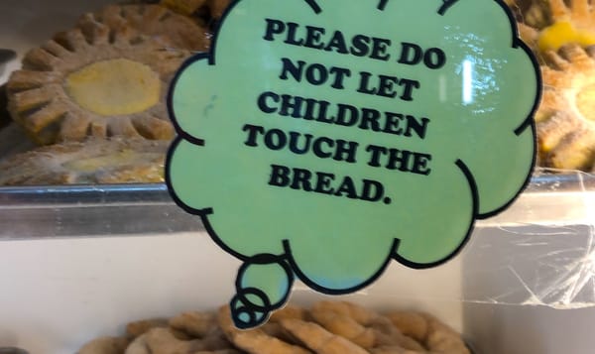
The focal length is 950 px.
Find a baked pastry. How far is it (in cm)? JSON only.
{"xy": [94, 84], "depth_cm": 56.9}
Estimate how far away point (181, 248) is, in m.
0.566
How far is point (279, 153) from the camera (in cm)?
41.3
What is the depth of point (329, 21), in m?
0.408
